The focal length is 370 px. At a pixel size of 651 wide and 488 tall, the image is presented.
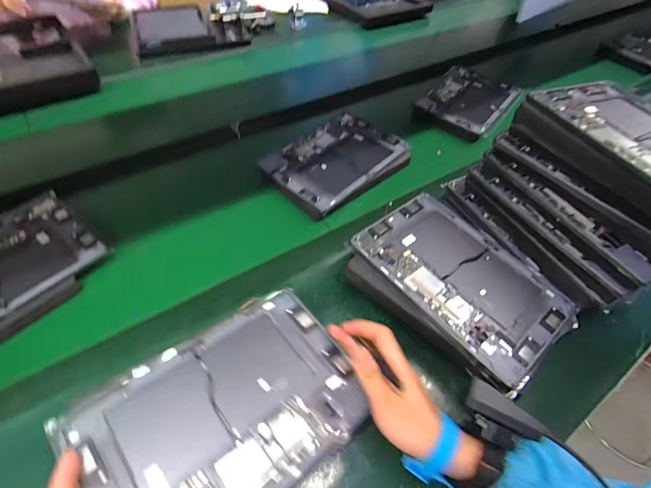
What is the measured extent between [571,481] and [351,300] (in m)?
0.288

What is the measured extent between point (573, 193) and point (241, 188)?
528 millimetres

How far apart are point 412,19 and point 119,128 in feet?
3.367

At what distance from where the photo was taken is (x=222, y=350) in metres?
0.386

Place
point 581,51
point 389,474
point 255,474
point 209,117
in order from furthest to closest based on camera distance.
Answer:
point 209,117 → point 581,51 → point 389,474 → point 255,474

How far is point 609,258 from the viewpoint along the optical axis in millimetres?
427

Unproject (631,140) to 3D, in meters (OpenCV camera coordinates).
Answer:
(0.353, -0.119, 0.421)

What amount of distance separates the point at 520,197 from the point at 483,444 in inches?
13.07

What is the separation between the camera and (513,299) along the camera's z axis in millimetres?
468

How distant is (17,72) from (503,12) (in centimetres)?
147.6

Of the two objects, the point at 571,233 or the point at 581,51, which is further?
the point at 581,51

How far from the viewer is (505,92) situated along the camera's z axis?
0.819 meters

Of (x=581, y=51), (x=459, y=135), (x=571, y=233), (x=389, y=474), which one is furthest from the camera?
(x=581, y=51)

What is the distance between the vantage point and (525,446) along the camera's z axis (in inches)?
13.07

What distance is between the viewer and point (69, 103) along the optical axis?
78.0 centimetres

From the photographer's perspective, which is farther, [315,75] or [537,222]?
[315,75]

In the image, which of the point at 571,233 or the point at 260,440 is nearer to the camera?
the point at 260,440

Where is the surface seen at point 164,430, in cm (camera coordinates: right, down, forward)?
(-14.6, 16.9, 33.1)

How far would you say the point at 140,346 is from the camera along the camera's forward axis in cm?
43.2

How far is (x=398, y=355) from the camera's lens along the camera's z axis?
35.0 centimetres

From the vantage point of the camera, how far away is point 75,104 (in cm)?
78.0

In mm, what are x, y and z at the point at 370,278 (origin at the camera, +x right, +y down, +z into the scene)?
(58, 45, 470)

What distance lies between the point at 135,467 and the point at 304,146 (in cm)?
53.3
